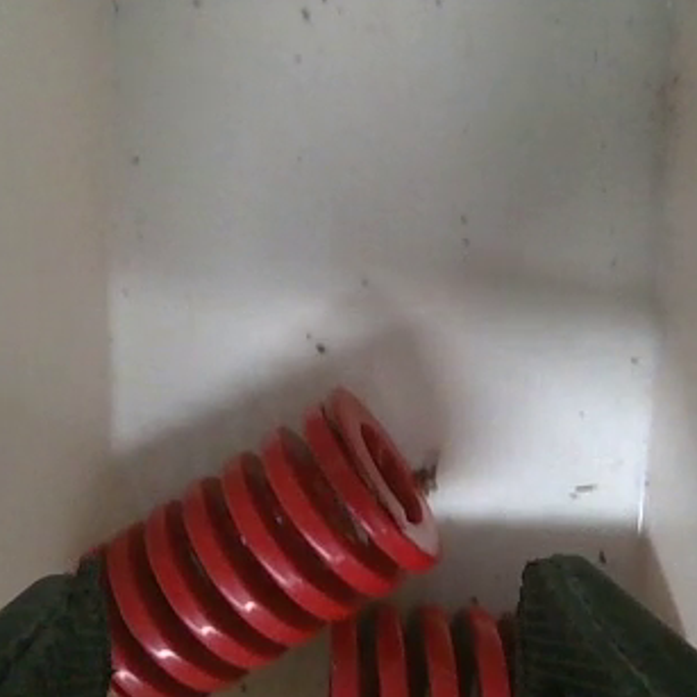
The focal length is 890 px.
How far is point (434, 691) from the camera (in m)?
0.13
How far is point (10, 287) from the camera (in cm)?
11.9
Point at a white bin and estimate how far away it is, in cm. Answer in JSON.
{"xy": [552, 107], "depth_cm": 13.8}
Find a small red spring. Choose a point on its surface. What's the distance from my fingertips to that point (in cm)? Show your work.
Where the fingertips would meet: pixel (290, 611), depth ~ 9.6 cm
Small red spring: pixel (275, 548), depth ~ 12.3 cm
Ahead = object depth - fingertip depth = 12.3 - 9.6 = 2.7 cm
Right of the fingertips ~ -0.2 cm
Down from the fingertips ~ 0.1 cm
Distance = sqrt(ahead**2 + right**2 + down**2) = sqrt(2.7**2 + (-0.2)**2 + 0.1**2) = 2.7 cm
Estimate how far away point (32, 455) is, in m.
0.13
